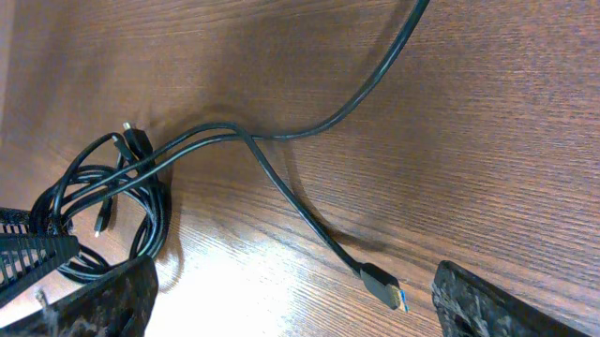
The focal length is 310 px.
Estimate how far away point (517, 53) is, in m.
0.142
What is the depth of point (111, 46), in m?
0.379
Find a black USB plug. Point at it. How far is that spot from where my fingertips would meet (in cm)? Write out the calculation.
Where the fingertips would meet: at (296, 278), depth ≈ 9.5 cm
Black USB plug: at (382, 285), depth ≈ 15.1 cm
Ahead = object depth − fingertip depth = 15.1 − 9.5 = 5.6 cm
Right of the fingertips ≈ 4.2 cm
Down from the fingertips ≈ 2.4 cm
Straight-line distance = √(ahead² + right² + down²) = √(5.6² + 4.2² + 2.4²) = 7.4 cm
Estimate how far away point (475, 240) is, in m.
0.147
